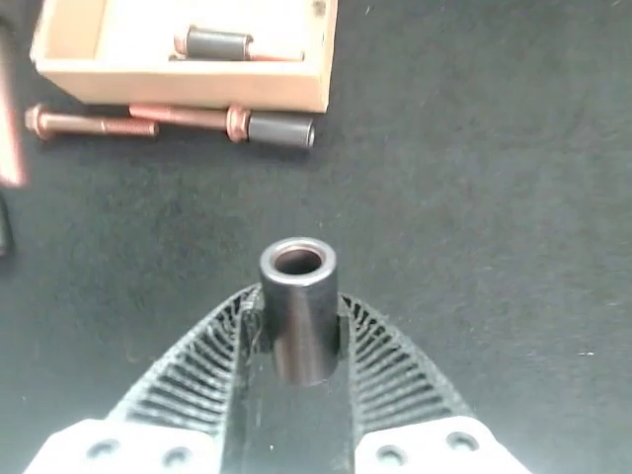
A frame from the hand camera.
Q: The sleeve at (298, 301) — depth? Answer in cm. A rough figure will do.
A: It's roughly 11 cm from the lens.
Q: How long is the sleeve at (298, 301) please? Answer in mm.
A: That's around 41 mm.
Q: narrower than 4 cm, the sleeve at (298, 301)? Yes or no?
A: yes
